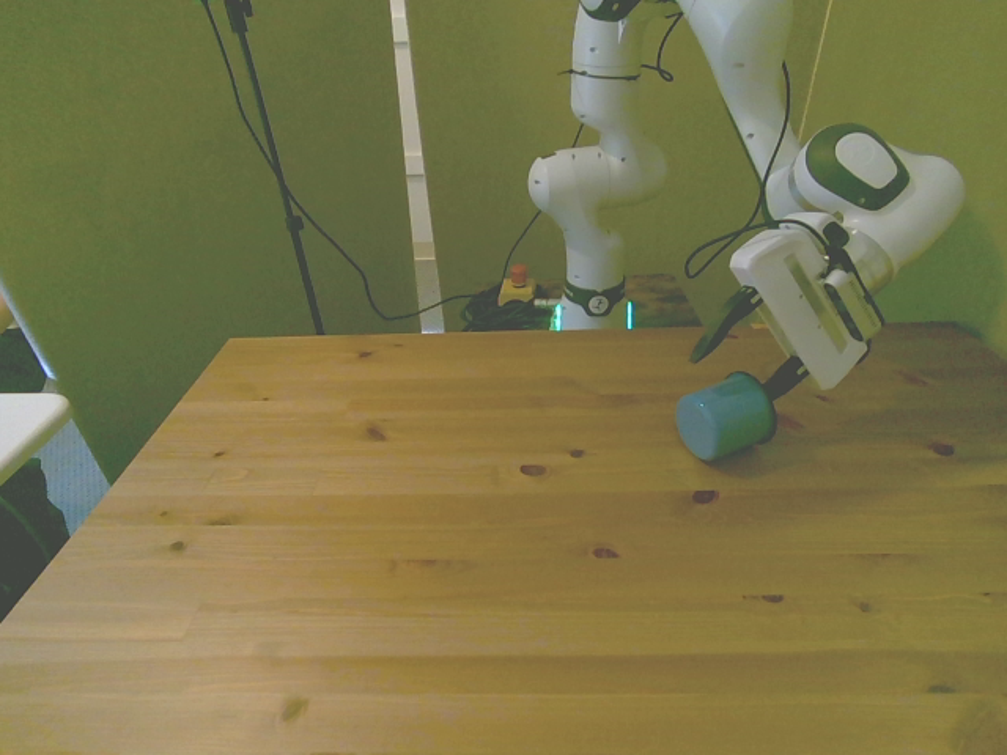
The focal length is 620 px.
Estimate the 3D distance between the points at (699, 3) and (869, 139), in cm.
25.4
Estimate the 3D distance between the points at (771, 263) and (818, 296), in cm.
7.5
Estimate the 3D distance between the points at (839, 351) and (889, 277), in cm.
9.2
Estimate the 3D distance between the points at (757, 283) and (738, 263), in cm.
3.0
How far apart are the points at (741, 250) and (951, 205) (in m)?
0.226
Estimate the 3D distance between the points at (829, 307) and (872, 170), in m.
0.147
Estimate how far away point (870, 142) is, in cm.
66.0
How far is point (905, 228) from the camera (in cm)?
65.9
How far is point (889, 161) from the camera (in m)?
0.654
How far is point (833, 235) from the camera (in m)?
0.648
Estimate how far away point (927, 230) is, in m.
0.660
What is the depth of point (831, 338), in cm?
69.4
